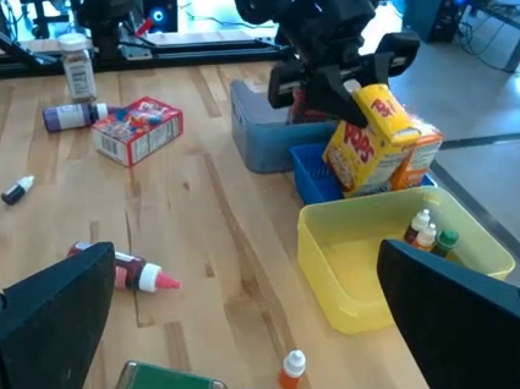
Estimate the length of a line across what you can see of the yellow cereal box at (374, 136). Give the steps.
True size ~ 11.5 cm
Opposite edges: (344, 190), (395, 99)
Size in the image = sqrt((395 - 344)**2 + (190 - 99)**2) = 104 px
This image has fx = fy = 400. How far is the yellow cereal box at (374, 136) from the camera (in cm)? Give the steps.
Depth = focal length * true size / size in the image = 400 * 11.5 / 104 = 44.2 cm
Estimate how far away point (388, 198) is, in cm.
44.5
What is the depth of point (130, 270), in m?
0.395
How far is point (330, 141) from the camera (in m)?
0.491
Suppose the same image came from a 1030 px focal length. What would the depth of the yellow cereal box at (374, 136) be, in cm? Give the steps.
Depth = focal length * true size / size in the image = 1030 * 11.5 / 104 = 113.9 cm
